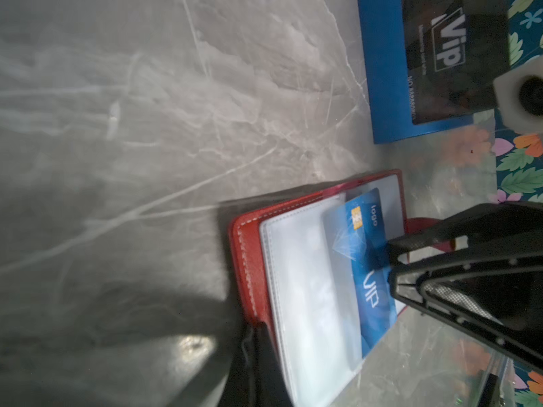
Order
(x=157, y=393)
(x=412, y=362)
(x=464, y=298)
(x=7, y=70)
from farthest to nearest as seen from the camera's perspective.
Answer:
1. (x=412, y=362)
2. (x=464, y=298)
3. (x=157, y=393)
4. (x=7, y=70)

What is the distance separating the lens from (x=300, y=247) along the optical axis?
0.336 feet

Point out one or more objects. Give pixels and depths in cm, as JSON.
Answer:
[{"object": "dark card", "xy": [455, 52], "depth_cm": 14.7}]

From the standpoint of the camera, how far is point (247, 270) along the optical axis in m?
0.09

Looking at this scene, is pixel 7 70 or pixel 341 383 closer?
pixel 7 70

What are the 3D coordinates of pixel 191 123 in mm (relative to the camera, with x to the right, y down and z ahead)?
(-28, -26, 79)

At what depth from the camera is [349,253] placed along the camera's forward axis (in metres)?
0.12

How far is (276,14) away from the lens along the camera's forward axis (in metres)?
0.10

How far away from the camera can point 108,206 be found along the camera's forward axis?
0.06 metres

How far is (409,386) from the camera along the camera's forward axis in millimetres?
198

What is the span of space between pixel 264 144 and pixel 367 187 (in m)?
0.07

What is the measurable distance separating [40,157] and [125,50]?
0.123 feet

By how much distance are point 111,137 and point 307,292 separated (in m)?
0.09

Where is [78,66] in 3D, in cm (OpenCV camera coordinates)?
(-5.3, -3.5, 5.9)

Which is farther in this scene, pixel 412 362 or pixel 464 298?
pixel 412 362

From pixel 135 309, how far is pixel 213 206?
39mm

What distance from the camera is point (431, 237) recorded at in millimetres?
135

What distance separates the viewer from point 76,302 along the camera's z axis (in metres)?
0.06
